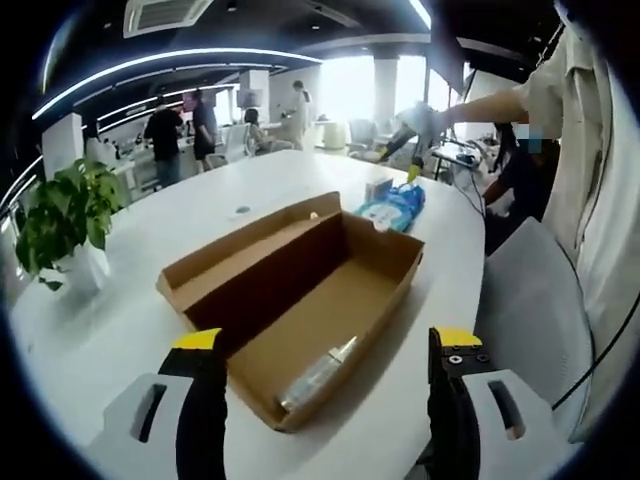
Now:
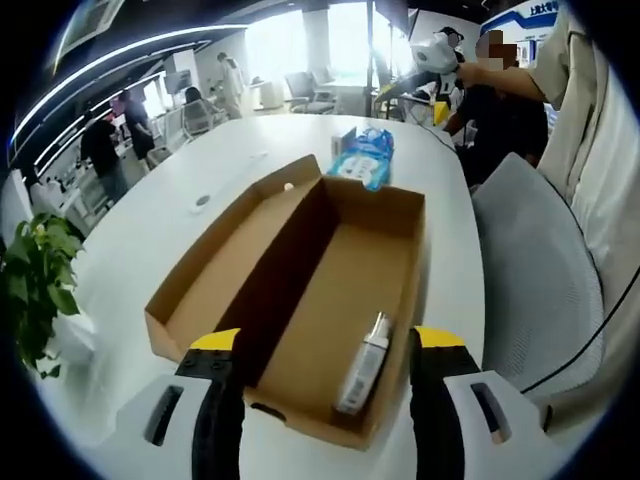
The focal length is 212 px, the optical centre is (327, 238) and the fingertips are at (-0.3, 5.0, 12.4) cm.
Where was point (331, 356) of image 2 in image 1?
[296, 359]
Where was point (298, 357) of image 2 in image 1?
[268, 350]
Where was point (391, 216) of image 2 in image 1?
[393, 259]
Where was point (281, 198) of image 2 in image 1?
[305, 223]
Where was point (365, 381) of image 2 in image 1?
[313, 386]
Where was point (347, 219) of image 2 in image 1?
[356, 255]
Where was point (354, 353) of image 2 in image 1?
[316, 361]
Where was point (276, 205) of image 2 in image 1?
[298, 227]
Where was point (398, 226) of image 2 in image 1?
[395, 269]
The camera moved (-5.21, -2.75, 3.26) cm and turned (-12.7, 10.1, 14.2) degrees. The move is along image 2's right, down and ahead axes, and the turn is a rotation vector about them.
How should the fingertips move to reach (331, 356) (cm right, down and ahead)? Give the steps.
Same point in image 1: (296, 359)
Lens distortion: significant, but it mostly cancels in the depth
With the camera's turn undone = (296, 359) rotated by (12.7, -10.1, -14.2) degrees = (285, 314)
Parallax in x = 285 - 331 = -46 px
Pixels from centre = 285 - 327 = -42 px
Depth = (focal length · move right - pixels from centre · move ahead) / parallax = (212 · (-5.21) - (-42) · 3.26) / (-46) = (-1104.52 - (-136.92)) / (-46) = -967.6 / (-46) = 21.0 cm
Right of the camera ≈ 0.4 cm
Down from the camera ≈ 13.2 cm
From the fingertips = (right, down, depth) - fingertips = (0.4, 13.2, 21.0) - (-0.3, 5.0, 12.4) = (0.7, 8.2, 8.6) cm
Between the fingers? no
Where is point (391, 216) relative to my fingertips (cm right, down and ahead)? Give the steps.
Same point in image 1: (393, 259)
Lens distortion: small
With the camera's turn undone = (393, 259) rotated by (12.7, -10.1, -14.2) degrees = (352, 200)
Parallax in x = 352 - 391 = -39 px
Pixels from centre = 352 - 327 = 25 px
Depth = (focal length · move right - pixels from centre · move ahead) / parallax = (212 · (-5.21) - 25 · 3.26) / (-39) = (-1104.52 - 81.5) / (-39) = -1186.02 / (-39) = 30.4 cm
Right of the camera ≈ 9.4 cm
Down from the camera ≈ -3.3 cm
From the fingertips = (right, down, depth) - fingertips = (9.4, -3.3, 30.4) - (-0.3, 5.0, 12.4) = (9.7, -8.3, 18.0) cm
Between the fingers? no
